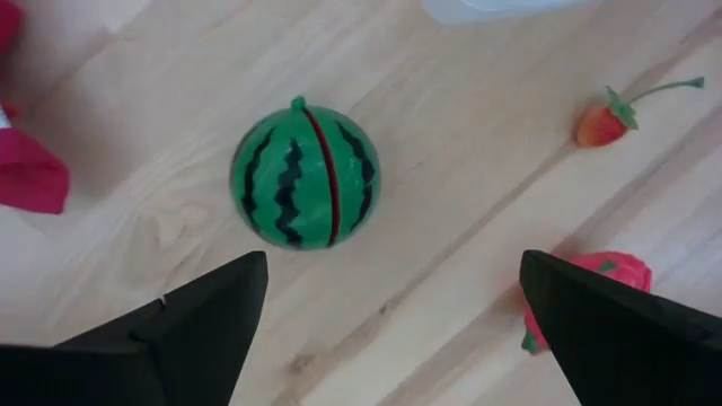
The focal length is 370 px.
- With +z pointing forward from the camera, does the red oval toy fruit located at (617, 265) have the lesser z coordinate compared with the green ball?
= no
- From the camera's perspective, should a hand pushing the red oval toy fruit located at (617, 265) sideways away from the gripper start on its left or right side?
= left
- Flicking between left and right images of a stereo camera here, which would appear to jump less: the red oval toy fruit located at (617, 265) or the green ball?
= the red oval toy fruit
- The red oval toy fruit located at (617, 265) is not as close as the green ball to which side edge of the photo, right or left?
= left
